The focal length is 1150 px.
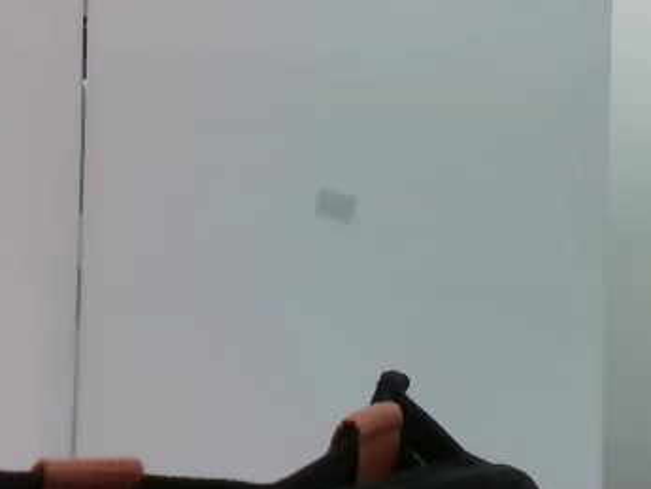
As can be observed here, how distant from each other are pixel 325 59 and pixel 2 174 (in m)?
0.247

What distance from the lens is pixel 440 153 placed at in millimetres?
860

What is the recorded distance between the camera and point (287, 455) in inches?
34.75

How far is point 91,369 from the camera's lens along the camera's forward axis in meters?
0.910

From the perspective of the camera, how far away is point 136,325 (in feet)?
2.966

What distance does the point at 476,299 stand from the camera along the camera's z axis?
2.802 feet

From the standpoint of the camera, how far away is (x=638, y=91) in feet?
7.463

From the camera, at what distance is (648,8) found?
89.60 inches

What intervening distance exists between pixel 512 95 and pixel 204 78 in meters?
0.237

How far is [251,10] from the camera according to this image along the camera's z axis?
0.890 metres

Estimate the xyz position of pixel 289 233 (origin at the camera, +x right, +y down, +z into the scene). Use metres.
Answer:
(-0.027, -0.009, 0.882)

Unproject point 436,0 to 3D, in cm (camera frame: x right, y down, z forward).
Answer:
(8.4, -18.4, 86.2)

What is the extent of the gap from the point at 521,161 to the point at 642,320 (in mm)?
1509

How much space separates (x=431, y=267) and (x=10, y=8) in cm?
35.0

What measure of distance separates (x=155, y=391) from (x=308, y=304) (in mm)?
136

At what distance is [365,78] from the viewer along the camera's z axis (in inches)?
34.32

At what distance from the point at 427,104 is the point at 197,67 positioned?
0.594 feet

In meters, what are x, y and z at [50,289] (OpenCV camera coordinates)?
(-0.204, 0.034, 0.882)
